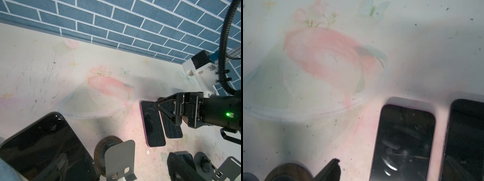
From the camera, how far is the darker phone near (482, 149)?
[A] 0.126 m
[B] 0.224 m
A
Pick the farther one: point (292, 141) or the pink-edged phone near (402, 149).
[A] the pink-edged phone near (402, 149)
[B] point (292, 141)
B
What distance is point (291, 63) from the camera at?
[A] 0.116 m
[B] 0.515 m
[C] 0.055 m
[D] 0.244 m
D
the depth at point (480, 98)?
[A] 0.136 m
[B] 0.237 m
A
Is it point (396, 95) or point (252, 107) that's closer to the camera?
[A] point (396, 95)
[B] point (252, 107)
A
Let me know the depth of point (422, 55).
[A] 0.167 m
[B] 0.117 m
A
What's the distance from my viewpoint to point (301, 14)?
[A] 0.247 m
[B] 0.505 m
A
